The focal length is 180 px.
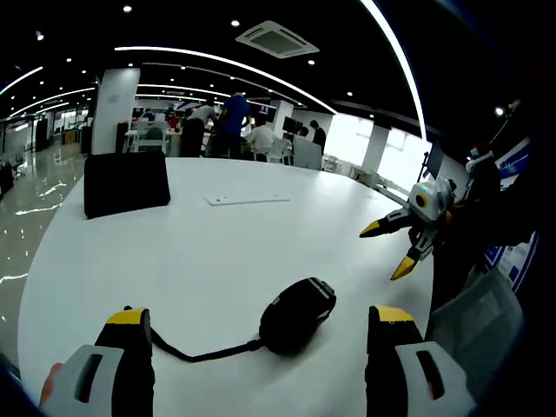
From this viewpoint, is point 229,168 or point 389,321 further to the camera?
point 229,168

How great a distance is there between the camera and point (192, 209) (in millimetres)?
423

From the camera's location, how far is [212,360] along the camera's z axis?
150mm

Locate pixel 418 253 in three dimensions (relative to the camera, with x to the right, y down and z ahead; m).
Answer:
(0.263, 0.057, 0.240)

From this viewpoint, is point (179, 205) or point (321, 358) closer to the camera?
point (321, 358)

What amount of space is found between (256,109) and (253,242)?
391.7 cm

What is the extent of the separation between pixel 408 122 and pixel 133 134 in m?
6.642

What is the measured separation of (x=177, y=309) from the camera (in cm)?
19.2

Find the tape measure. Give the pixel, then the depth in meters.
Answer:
(300, 314), 0.159 meters

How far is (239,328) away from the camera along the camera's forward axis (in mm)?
195

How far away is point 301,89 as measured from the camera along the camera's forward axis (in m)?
4.282

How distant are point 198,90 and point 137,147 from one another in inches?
179.89

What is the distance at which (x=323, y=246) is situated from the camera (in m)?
0.417

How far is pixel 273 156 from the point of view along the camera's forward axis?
330.8 centimetres

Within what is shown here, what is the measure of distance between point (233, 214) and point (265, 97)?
7337 millimetres

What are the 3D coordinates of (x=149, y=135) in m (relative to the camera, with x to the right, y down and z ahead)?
(-1.818, -1.302, 2.205)

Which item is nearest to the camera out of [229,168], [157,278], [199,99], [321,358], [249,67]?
[321,358]

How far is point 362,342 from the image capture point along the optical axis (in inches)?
7.79
